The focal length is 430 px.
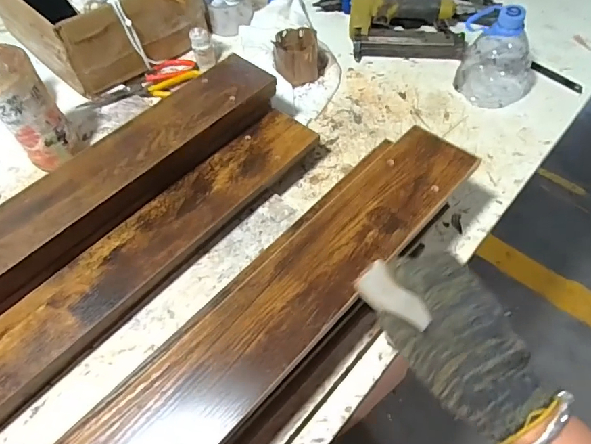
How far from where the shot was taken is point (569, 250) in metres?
1.654

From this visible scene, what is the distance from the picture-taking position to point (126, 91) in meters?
0.700

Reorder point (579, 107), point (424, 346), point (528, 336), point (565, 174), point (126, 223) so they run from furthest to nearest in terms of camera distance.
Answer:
point (565, 174) → point (528, 336) → point (579, 107) → point (126, 223) → point (424, 346)

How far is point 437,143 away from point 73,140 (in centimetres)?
48.6

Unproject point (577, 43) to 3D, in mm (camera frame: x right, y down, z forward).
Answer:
(475, -301, 723)

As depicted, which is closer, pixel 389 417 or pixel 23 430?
pixel 23 430

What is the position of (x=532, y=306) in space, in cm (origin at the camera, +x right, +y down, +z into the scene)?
(81.4, 29.1, 147.2)

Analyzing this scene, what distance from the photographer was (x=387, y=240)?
0.414 metres

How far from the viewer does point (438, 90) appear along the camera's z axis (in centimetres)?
68.0

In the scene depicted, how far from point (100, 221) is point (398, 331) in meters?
0.350

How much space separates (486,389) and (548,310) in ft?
4.469

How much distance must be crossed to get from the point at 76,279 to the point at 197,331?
18.6 cm

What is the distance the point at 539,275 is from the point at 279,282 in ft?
4.390

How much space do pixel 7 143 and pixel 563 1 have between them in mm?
989

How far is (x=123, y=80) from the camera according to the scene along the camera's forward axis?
722 mm

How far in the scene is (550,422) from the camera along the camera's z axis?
286mm

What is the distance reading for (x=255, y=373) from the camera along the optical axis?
355 millimetres

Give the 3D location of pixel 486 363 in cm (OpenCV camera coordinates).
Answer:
(13.4, 9.9, 30.2)

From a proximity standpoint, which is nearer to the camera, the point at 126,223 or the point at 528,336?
the point at 126,223

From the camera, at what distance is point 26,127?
548 millimetres

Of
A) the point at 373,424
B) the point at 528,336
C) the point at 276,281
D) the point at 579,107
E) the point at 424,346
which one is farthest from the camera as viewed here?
the point at 528,336

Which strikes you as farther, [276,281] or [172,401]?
[276,281]

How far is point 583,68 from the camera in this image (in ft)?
2.253
